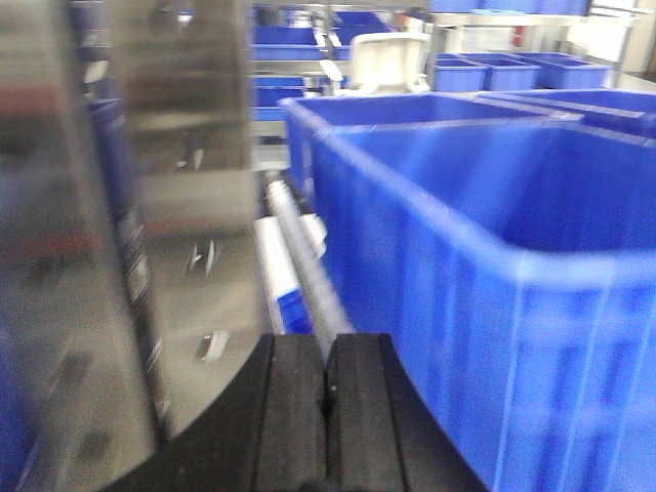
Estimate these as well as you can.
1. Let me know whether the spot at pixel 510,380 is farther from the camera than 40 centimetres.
no
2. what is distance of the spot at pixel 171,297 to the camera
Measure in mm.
about 218 millimetres
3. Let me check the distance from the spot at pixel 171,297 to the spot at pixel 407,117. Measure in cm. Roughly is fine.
about 93 centimetres
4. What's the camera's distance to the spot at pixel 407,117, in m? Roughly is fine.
about 1.07 metres
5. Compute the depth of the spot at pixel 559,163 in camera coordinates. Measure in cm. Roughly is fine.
about 64 centimetres
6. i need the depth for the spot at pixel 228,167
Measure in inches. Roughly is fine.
about 8 inches
